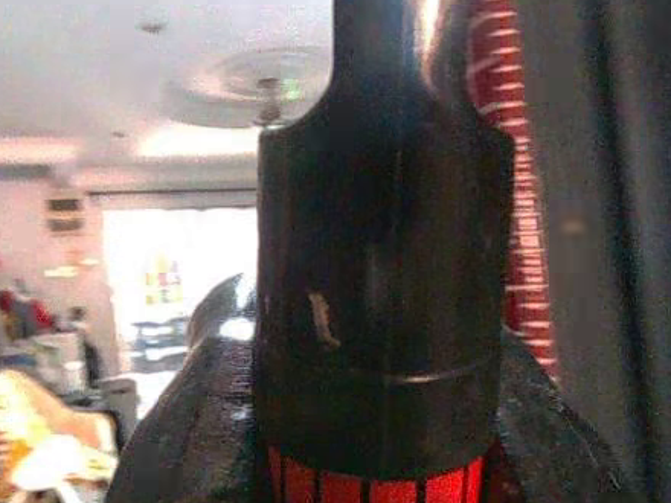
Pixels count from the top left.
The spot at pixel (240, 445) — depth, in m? ~0.059 metres
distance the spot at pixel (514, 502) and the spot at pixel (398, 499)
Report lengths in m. ~0.011 metres
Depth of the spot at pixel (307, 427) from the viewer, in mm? ~58 millimetres
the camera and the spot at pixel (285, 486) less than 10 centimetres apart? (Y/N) Y
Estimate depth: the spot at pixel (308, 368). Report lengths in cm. ~5.8 centimetres
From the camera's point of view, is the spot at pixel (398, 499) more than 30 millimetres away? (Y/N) Y
